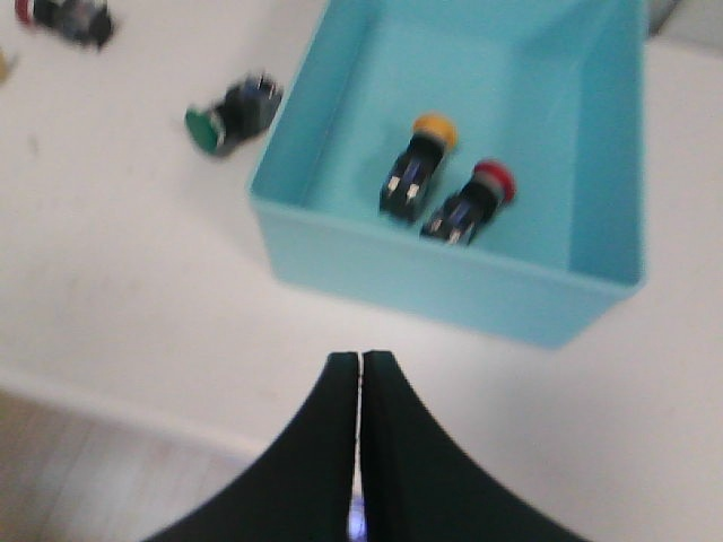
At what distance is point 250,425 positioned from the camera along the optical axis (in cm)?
36.1

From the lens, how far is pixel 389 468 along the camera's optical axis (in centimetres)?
7.3

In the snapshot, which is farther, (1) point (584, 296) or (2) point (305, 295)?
(2) point (305, 295)

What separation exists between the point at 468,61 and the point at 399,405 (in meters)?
0.518

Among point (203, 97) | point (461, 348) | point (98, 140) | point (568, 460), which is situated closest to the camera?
point (568, 460)

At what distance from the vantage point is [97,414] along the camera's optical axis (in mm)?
366

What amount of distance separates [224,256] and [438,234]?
163 mm

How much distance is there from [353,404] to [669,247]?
445mm

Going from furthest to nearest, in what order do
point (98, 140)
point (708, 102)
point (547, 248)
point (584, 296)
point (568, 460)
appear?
point (708, 102)
point (98, 140)
point (547, 248)
point (568, 460)
point (584, 296)

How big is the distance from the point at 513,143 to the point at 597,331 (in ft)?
0.597

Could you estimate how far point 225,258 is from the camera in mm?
424

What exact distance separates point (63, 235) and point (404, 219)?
10.29 inches

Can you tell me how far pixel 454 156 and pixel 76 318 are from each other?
12.83 inches

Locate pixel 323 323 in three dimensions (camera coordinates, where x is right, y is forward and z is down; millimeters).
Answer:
(-25, 403, 48)

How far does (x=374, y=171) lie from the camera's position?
0.477m

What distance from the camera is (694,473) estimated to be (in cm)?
36.4

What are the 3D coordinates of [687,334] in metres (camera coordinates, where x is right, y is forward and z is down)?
(0.244, 0.416, 0.057)

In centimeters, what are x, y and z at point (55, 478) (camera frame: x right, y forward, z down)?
(-52.5, 97.5, 38.3)

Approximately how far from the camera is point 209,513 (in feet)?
0.200

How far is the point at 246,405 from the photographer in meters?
0.367

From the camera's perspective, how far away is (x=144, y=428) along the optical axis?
36.4 cm

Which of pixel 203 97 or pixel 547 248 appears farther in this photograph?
pixel 203 97
